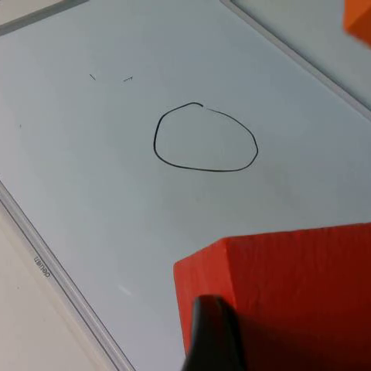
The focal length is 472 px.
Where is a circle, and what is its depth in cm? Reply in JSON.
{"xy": [206, 138], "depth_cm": 49.3}
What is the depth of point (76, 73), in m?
0.534
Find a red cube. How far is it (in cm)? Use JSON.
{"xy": [298, 297], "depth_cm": 11.4}
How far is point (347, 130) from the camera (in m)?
0.515
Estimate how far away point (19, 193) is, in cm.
44.5
